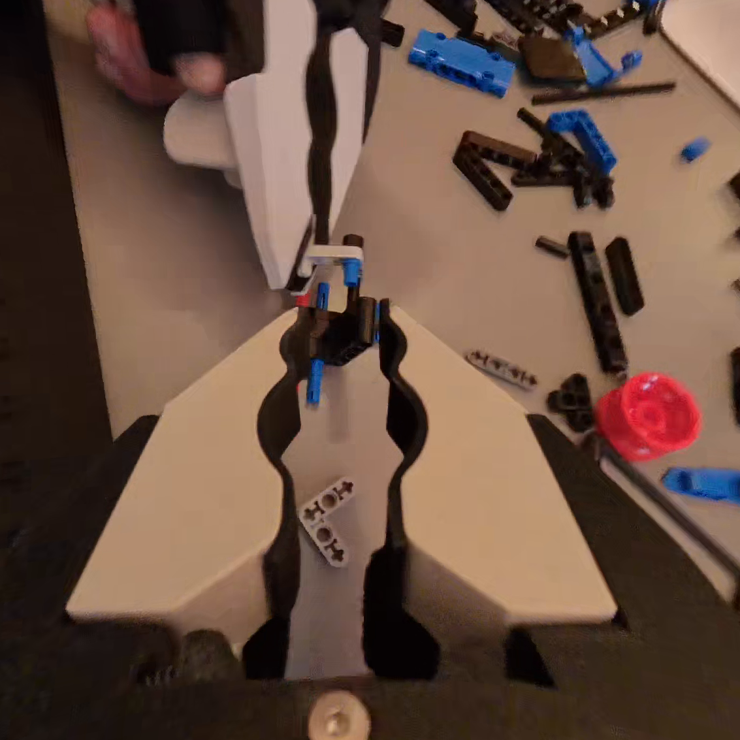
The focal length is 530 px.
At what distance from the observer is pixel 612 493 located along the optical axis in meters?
0.08

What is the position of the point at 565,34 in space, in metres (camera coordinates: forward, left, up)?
(0.309, -0.113, 0.196)

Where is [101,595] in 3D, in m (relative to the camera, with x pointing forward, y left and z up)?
(0.063, 0.033, -0.027)

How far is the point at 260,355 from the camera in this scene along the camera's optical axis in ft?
0.35

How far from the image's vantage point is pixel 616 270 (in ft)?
0.81

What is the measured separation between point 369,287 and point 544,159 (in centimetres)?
11.8

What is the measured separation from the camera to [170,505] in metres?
0.07

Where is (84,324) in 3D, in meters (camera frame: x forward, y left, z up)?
(0.184, 0.103, 0.017)

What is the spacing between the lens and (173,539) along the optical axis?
70mm

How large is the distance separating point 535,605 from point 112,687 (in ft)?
0.16

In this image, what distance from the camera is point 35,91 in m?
0.21

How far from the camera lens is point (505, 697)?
53 millimetres

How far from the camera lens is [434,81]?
11.22 inches

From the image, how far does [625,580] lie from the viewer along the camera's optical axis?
6.9 cm
